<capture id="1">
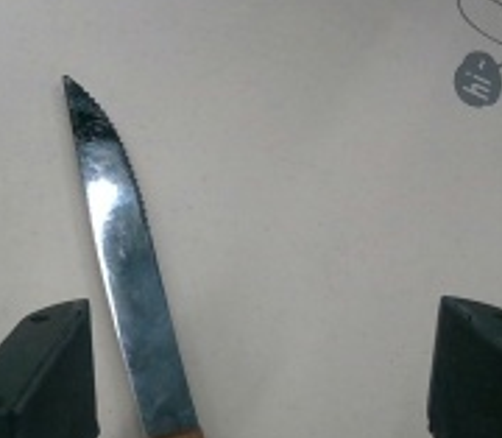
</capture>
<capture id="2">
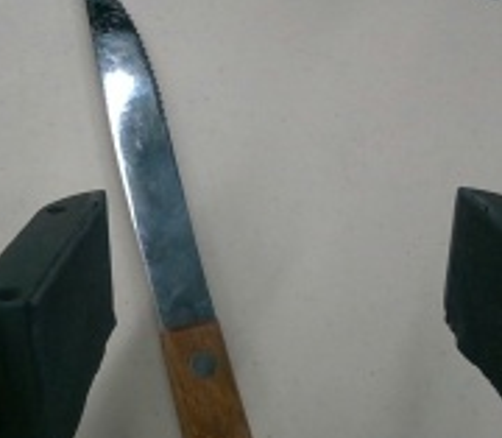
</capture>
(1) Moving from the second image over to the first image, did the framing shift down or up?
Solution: Up
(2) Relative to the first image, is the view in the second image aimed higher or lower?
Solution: Lower
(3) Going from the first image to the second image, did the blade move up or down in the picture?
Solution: Up
